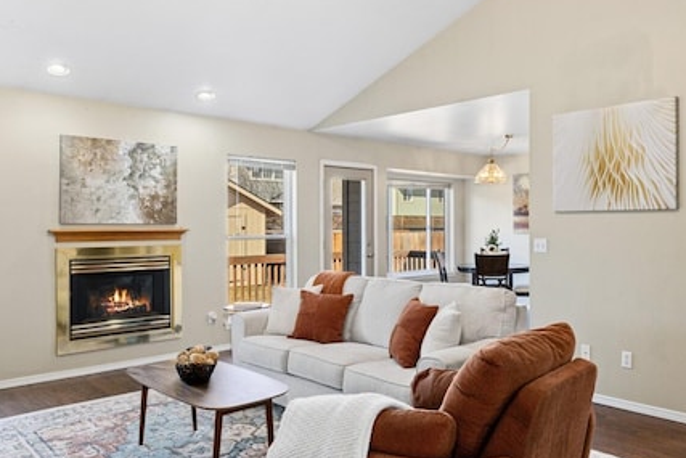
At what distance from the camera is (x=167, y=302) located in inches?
222

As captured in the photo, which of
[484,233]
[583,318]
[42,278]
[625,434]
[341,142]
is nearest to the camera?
[625,434]

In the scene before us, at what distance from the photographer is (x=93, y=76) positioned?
189 inches

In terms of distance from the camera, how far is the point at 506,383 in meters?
1.67

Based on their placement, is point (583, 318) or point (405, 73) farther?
point (405, 73)

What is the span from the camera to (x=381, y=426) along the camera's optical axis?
1.73 metres

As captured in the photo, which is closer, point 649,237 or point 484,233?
point 649,237

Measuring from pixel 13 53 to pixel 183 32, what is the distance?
46.5 inches

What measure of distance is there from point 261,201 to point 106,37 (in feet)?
8.20

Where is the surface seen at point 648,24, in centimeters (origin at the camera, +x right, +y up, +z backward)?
(204, 137, -354)

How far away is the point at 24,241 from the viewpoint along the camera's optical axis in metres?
4.90

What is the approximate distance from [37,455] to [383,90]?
408 centimetres

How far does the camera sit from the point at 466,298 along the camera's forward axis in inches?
138

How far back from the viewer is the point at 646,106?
11.6 ft

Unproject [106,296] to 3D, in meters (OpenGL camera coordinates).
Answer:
(-2.08, -0.60, -5.36)

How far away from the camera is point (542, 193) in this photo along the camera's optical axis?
13.7 ft

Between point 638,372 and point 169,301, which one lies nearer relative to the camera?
point 638,372

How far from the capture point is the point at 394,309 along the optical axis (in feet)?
12.7

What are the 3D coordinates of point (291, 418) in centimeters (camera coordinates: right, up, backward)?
(-16, -60, -185)

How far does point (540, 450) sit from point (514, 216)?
22.9 ft

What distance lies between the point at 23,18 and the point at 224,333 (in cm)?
331

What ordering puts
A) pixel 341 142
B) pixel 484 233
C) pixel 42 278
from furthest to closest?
pixel 484 233, pixel 341 142, pixel 42 278

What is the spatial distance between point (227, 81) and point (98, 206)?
157 centimetres
